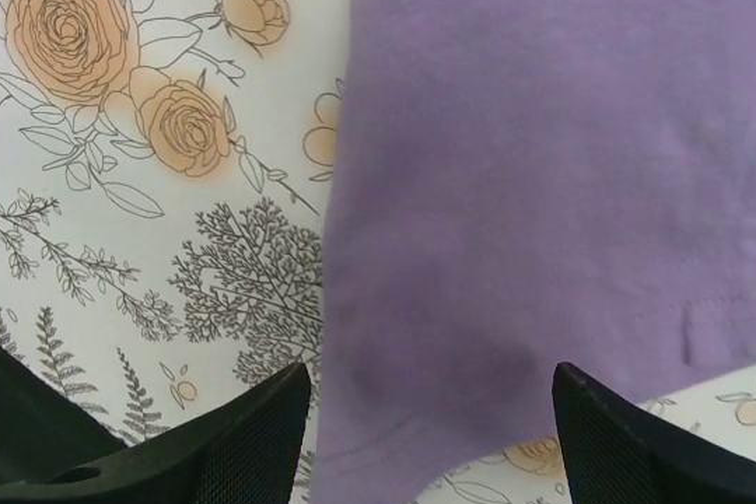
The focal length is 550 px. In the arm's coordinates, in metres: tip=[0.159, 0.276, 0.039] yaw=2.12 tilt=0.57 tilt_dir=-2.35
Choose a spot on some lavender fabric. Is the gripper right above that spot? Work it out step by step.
Lavender fabric: pixel (576, 142)
Going straight down, the gripper lands at: (442, 342)
Gap right in the picture ≈ 0.036 m
Gap up in the picture ≈ 0.060 m
Picture right, in the arm's axes = (cos(yaw), sin(yaw)) = (cos(2.12), sin(2.12)) = (-0.522, 0.853)
Picture up, in the arm's axes = (-sin(yaw), cos(yaw)) = (-0.853, -0.522)
Move = gap right · picture right + gap up · picture up = 0.036 · (-0.522, 0.853) + 0.060 · (-0.853, -0.522) = (-0.070, -0.001) m
Target = tip + move = (0.159, 0.276) + (-0.070, -0.001) = (0.089, 0.275) m
Length of the move = √((-0.070)² + (-0.001)²) = 0.070 m
Lined up (within 0.02 m)? 0.070 ≥ 0.02, so no
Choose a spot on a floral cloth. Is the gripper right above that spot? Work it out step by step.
Floral cloth: pixel (164, 95)
Going straight down, the gripper lands at: (442, 342)
Gap right in the picture ≈ -0.082 m
Gap up in the picture ≈ 0.073 m
Picture right, in the arm's axes = (cos(yaw), sin(yaw)) = (cos(2.12), sin(2.12)) = (-0.522, 0.853)
Picture up, in the arm's axes = (-sin(yaw), cos(yaw)) = (-0.853, -0.522)
Move = gap right · picture right + gap up · picture up = -0.082 · (-0.522, 0.853) + 0.073 · (-0.853, -0.522) = (-0.019, -0.108) m
Target = tip + move = (0.159, 0.276) + (-0.019, -0.108) = (0.140, 0.168) m
Length of the move = √((-0.019)² + (-0.108)²) = 0.110 m
Lined up (within 0.02 m)? 0.110 ≥ 0.02, so no
